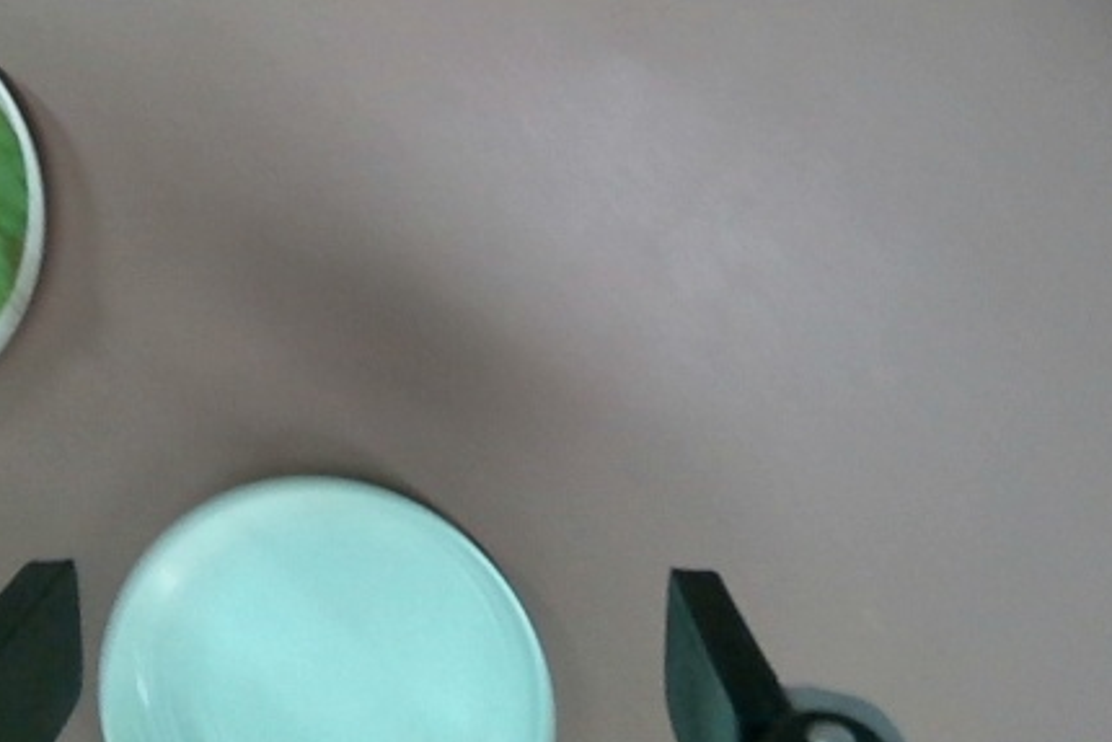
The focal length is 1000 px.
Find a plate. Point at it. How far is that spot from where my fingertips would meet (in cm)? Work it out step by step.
Where the fingertips would meet: at (382, 594), depth ~ 16.4 cm
Plate: at (324, 676), depth ~ 45.2 cm
Ahead = object depth - fingertip depth = 45.2 - 16.4 = 28.8 cm
Right of the fingertips ~ -4.5 cm
Down from the fingertips ~ 14.3 cm
Straight-line distance = sqrt(ahead**2 + right**2 + down**2) = sqrt(28.8**2 + (-4.5)**2 + 14.3**2) = 32.5 cm
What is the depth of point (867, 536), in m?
0.44
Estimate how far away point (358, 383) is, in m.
0.46
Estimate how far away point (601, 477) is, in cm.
44.8
